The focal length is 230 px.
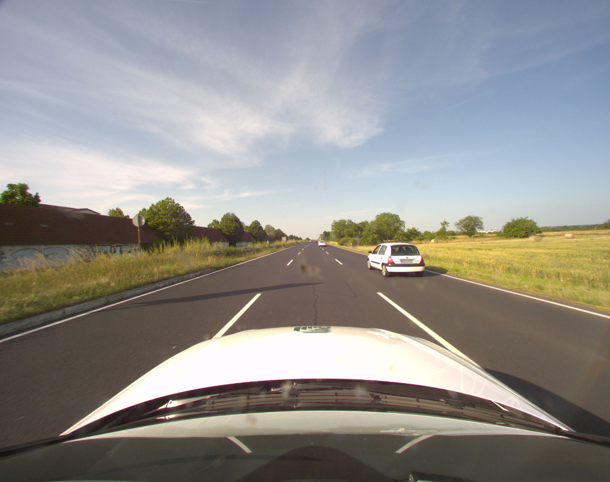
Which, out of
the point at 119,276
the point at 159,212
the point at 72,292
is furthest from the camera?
the point at 159,212

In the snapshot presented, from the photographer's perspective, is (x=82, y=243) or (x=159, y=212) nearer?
(x=82, y=243)

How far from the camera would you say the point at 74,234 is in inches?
1059

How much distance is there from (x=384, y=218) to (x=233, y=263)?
200 feet

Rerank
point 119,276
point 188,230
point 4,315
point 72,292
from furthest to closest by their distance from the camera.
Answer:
point 188,230
point 119,276
point 72,292
point 4,315

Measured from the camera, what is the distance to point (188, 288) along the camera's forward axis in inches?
310

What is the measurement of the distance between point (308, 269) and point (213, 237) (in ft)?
185

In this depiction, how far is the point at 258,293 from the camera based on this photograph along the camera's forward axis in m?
6.75

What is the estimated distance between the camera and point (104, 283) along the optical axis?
260 inches

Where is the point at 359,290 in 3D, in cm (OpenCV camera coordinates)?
(155, 153, 698)

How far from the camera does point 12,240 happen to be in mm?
20926

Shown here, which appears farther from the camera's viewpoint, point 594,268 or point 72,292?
point 594,268

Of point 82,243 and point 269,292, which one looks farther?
point 82,243

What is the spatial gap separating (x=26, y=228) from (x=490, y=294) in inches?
1460

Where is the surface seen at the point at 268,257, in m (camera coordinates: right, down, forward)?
(-4.00, 1.73, 22.44)

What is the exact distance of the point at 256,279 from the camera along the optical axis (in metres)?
9.40

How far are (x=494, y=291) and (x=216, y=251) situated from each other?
1748 cm

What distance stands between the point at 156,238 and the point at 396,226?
67.7 m

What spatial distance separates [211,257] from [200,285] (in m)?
6.63

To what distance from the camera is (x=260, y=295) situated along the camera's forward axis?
6.54 meters

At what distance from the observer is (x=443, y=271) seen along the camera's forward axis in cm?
1065

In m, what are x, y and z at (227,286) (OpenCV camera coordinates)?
(-2.85, 1.63, 7.99)

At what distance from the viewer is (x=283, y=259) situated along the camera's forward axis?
19954 millimetres
